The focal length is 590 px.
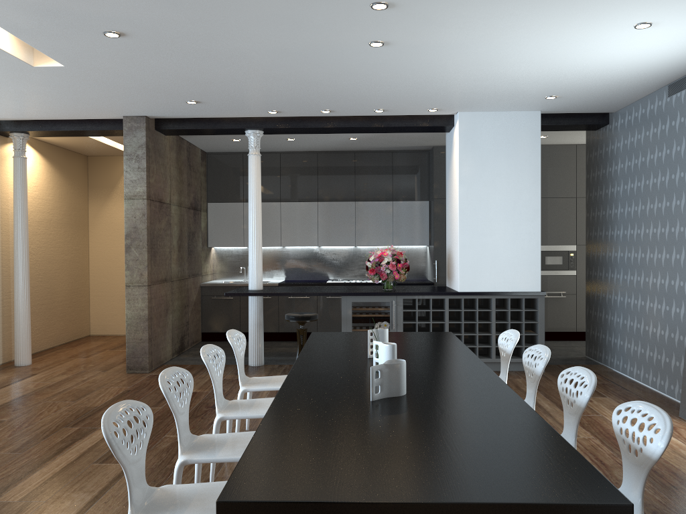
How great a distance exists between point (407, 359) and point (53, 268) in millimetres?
6782

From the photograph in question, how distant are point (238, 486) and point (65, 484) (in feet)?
8.00

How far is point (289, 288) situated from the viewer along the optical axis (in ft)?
25.0

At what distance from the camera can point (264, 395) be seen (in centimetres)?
588

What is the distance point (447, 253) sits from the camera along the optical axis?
7714 millimetres

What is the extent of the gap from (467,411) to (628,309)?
468cm

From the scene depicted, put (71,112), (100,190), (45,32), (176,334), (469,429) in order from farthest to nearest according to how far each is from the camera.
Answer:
(100,190)
(176,334)
(71,112)
(45,32)
(469,429)

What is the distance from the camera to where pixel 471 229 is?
6.81 metres

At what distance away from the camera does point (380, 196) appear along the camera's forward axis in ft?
31.1

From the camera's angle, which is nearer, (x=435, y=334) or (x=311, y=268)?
(x=435, y=334)

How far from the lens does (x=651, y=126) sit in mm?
6003

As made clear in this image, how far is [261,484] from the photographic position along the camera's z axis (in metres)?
1.85

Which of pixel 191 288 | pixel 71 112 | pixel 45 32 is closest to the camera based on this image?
pixel 45 32

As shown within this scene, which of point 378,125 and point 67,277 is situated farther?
point 67,277

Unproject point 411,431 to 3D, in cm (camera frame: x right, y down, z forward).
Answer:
(27, 69, 236)

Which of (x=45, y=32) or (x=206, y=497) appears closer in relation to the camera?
(x=206, y=497)

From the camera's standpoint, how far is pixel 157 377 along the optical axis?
6724 millimetres

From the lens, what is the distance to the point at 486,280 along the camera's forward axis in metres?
6.81

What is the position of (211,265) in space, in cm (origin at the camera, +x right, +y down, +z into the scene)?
(-218, 14, 985)

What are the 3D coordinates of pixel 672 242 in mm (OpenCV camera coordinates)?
(3111, -136, 5603)

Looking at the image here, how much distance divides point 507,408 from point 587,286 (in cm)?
559

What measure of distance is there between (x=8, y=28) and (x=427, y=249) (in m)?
7.00

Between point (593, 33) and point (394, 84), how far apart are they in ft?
6.15
